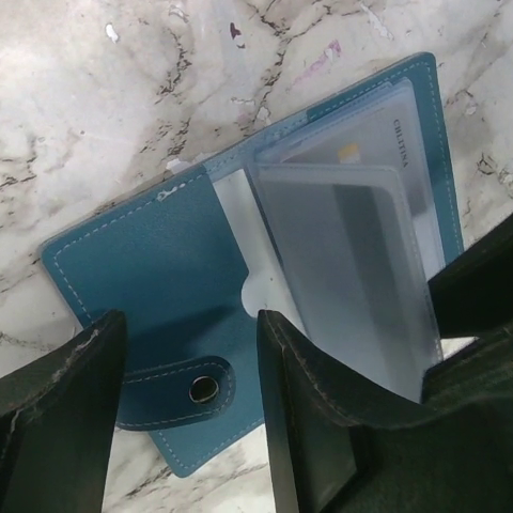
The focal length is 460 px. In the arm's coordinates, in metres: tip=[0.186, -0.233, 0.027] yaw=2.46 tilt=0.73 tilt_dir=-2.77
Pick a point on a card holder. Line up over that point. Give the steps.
Card holder: at (172, 259)
Spot straight below the gripper: (180, 308)
Gap right in the picture ≈ -0.002 m
Gap up in the picture ≈ 0.018 m
Picture right, in the arm's axes = (cos(yaw), sin(yaw)) = (cos(2.46), sin(2.46)) = (-0.777, 0.630)
Picture up, in the arm's axes = (-sin(yaw), cos(yaw)) = (-0.630, -0.777)
Move = gap right × picture right + gap up × picture up = -0.002 × (-0.777, 0.630) + 0.018 × (-0.630, -0.777) = (-0.010, -0.015) m
New position = tip + move = (0.186, -0.233) + (-0.010, -0.015) = (0.176, -0.248) m
Length of the move = √((-0.010)² + (-0.015)²) = 0.018 m
Lined up before the move (within 0.02 m)? 0.018 < 0.02, so yes
